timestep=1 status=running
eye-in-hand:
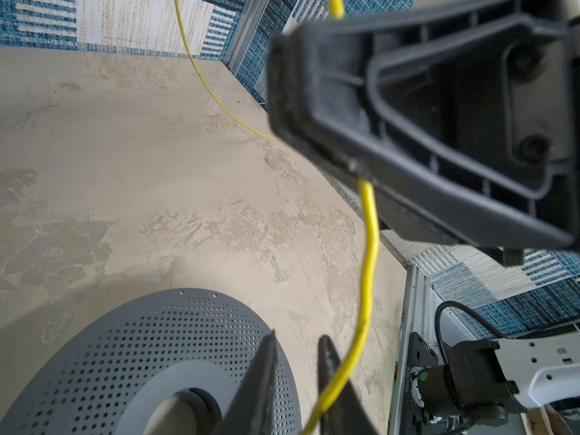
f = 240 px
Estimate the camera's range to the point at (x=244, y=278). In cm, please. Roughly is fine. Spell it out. thirty-five centimetres
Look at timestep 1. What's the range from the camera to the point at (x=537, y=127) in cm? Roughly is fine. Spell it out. six centimetres
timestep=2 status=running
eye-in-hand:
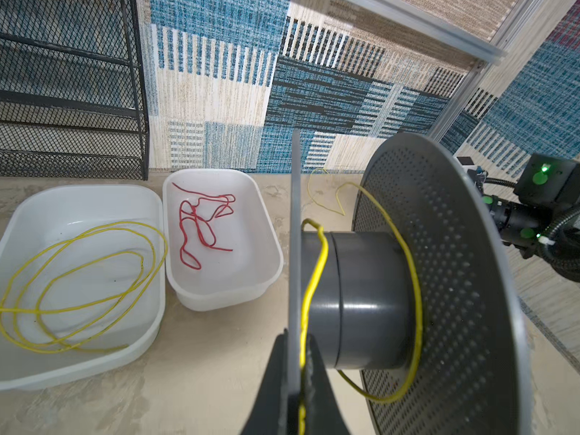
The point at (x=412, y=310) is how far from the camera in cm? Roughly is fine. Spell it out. eleven centimetres
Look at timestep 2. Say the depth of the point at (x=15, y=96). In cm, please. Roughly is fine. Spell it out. thirty-eight centimetres
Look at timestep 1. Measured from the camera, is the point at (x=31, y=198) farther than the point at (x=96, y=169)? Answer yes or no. no
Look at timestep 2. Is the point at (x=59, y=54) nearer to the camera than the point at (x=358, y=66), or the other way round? the point at (x=59, y=54)
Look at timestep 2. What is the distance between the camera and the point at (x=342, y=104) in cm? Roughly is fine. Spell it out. sixty centimetres
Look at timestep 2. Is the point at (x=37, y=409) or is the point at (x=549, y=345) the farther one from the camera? the point at (x=549, y=345)
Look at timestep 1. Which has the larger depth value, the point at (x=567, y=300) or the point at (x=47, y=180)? the point at (x=567, y=300)
